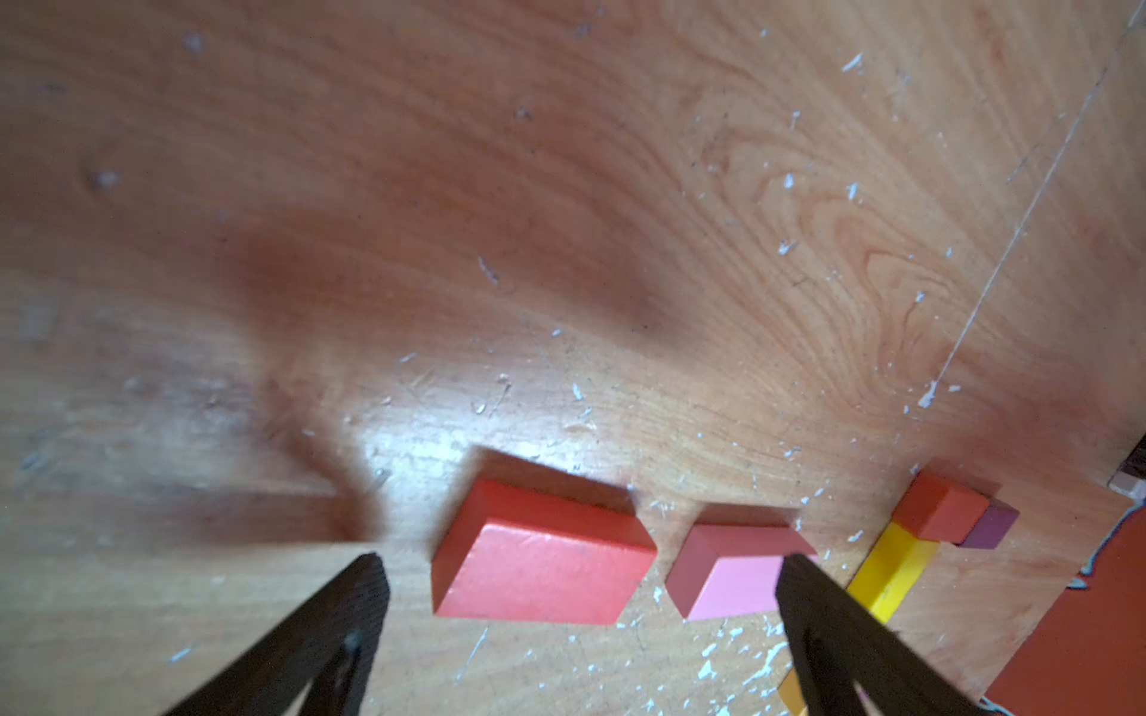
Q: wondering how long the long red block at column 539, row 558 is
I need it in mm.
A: 60 mm
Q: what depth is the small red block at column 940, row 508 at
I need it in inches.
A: 7.9 in
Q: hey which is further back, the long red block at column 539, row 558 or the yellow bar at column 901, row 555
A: the yellow bar
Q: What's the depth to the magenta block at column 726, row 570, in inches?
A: 5.6 in
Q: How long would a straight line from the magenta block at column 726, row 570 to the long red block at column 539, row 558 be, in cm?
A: 7.5 cm
